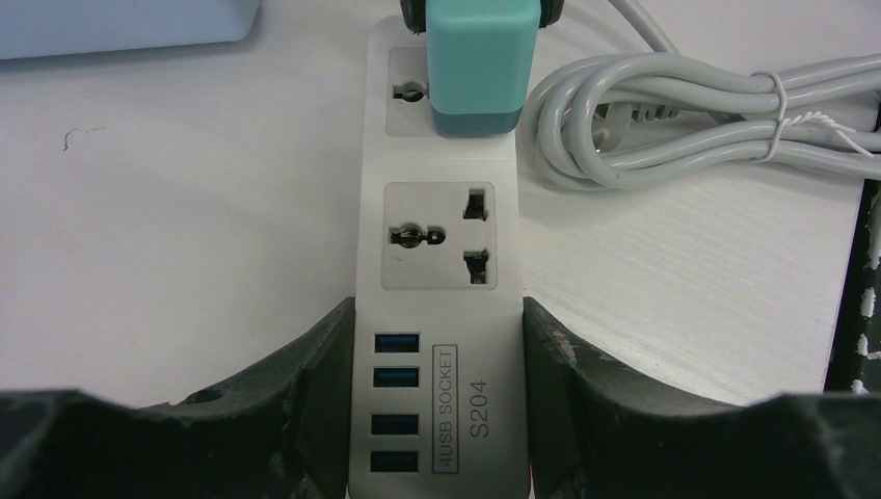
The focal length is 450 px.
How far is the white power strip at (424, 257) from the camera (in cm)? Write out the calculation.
Real size: about 4.7 cm
Edge pixels: (358, 257), (518, 257)
Size in pixels = 518 - 358 = 160 px
Distance = focal length * real size / size in pixels = 450 * 4.7 / 160 = 13.2 cm
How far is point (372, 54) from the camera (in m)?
0.153
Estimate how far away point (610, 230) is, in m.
0.173
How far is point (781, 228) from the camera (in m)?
0.172
